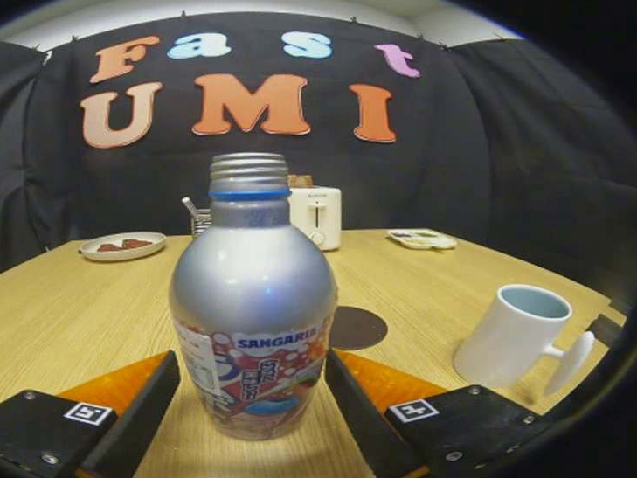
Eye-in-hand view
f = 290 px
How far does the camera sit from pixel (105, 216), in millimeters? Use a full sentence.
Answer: The estimated depth of pixel (105, 216) from the camera is 681 mm.
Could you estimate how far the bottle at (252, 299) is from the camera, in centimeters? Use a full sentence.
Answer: The distance from the camera to the bottle at (252, 299) is 8.5 cm.
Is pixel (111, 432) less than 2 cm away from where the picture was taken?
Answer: No
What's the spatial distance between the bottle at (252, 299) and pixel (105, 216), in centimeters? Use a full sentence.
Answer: Measured point to point, the bottle at (252, 299) and pixel (105, 216) are 85.6 cm apart.
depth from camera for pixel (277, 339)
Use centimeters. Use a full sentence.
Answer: The estimated depth of pixel (277, 339) from the camera is 8.9 cm.
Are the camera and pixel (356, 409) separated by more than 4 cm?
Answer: Yes
